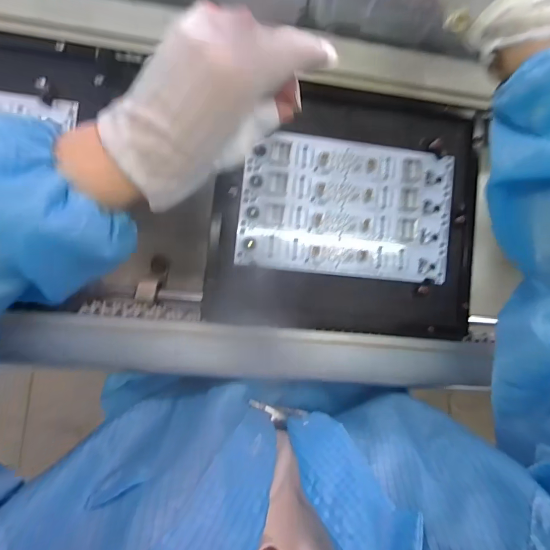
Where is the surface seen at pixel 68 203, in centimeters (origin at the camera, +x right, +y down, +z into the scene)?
(-10.6, -3.9, 19.6)

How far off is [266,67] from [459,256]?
0.272 meters

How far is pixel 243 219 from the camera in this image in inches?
13.66

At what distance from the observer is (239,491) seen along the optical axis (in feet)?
0.779

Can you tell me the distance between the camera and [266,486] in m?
0.248

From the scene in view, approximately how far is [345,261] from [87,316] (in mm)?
243

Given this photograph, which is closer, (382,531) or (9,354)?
(382,531)

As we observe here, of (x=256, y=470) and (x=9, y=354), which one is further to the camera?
(x=9, y=354)

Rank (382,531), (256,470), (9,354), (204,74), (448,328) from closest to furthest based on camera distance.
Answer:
(204,74) < (382,531) < (256,470) < (9,354) < (448,328)

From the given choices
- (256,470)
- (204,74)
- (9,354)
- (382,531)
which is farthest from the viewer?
(9,354)

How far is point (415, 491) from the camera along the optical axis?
0.242 metres

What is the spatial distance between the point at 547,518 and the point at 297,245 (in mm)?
253

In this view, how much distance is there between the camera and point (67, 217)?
0.638ft

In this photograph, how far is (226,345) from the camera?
0.356 meters

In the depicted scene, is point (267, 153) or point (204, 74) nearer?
point (204, 74)

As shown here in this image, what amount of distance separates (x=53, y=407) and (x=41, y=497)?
3.486 feet

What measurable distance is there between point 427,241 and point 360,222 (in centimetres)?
7.3

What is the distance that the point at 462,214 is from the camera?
344mm

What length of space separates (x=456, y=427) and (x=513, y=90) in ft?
0.851

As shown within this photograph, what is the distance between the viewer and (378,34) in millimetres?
323

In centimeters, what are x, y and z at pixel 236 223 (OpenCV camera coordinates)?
(-3.5, -5.1, 34.6)

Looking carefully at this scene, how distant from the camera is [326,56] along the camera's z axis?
22.0 cm

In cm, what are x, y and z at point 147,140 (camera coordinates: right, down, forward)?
(-6.9, -7.5, 19.8)
